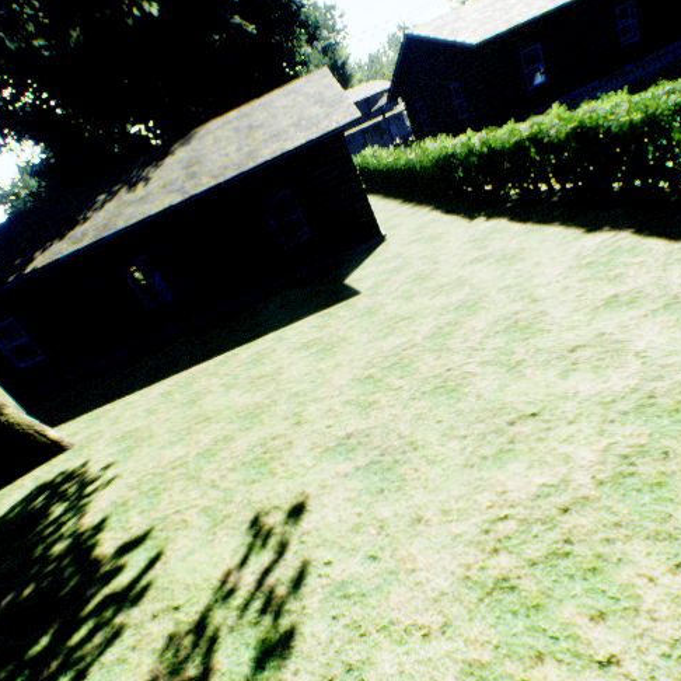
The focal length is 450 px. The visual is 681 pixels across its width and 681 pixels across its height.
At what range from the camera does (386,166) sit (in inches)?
966

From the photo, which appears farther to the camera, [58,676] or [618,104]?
[618,104]

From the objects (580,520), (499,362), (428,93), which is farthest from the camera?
(428,93)

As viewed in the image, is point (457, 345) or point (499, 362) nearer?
point (499, 362)

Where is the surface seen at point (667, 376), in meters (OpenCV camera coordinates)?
(3.19, 0.35, 4.11)

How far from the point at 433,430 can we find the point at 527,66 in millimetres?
33247

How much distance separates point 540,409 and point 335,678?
9.99 ft

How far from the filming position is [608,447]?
3.70m

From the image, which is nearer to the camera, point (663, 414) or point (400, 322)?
point (663, 414)

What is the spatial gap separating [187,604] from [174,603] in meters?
0.18

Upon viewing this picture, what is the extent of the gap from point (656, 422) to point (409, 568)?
8.15 ft

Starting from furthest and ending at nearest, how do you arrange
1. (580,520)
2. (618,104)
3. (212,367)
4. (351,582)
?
(212,367)
(618,104)
(351,582)
(580,520)

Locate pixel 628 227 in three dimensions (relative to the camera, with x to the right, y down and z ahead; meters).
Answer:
(5.03, -1.96, 7.51)

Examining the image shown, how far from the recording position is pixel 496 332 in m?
6.31

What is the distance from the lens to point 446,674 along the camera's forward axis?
9.04ft

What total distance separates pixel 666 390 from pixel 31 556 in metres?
8.21

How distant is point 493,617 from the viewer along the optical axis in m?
2.92

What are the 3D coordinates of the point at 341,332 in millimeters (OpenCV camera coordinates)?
(50, -139, 9058)

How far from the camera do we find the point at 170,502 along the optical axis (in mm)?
6169

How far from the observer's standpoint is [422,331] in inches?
293

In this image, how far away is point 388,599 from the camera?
341cm

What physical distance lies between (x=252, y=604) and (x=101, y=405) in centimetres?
954

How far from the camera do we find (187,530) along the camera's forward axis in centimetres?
542
